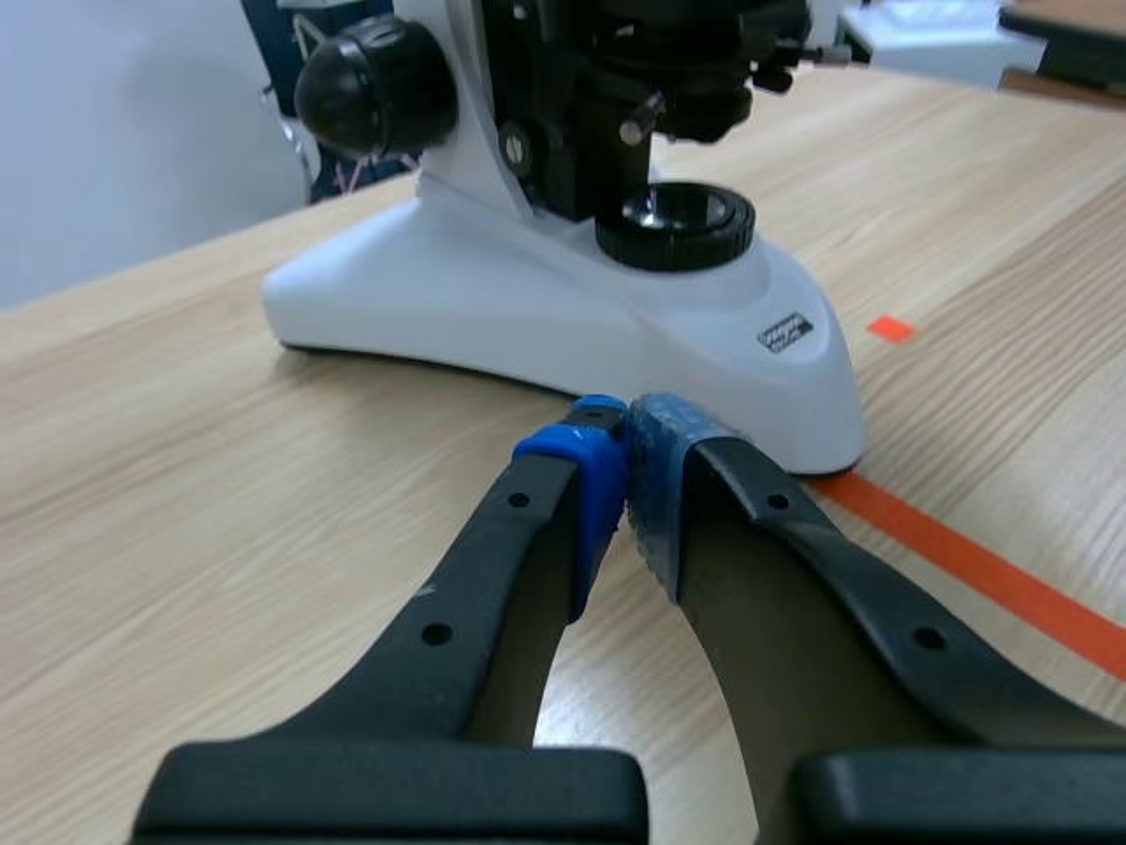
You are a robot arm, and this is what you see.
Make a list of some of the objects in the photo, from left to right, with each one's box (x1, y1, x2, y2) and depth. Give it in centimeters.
white microscope: [264, 0, 866, 475]; 30.0 cm
red tape strip: [815, 474, 1126, 681]; 22.3 cm
red tape strip: [867, 315, 917, 343]; 36.0 cm

